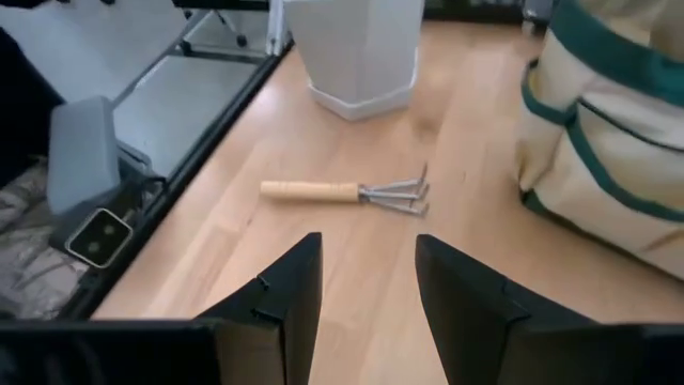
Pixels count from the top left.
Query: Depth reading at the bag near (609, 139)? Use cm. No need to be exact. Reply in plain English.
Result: The camera is separated from the bag near (609, 139) by 20 cm.
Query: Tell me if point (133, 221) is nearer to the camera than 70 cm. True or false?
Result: True.
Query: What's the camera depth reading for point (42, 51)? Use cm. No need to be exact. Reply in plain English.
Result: The camera is separated from point (42, 51) by 255 cm.
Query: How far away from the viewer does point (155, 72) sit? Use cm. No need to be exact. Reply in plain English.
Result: The scene depth at point (155, 72) is 215 cm.
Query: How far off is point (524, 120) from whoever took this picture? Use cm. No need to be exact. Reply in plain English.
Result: Looking through the camera, point (524, 120) is about 23 cm away.
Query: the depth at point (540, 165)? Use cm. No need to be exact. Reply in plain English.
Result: Looking through the camera, point (540, 165) is about 25 cm away.
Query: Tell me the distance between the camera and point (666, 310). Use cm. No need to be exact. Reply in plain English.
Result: The picture puts point (666, 310) at a depth of 23 cm.
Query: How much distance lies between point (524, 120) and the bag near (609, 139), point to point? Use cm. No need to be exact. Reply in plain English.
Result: The Euclidean distance from point (524, 120) to the bag near (609, 139) measures 5 cm.
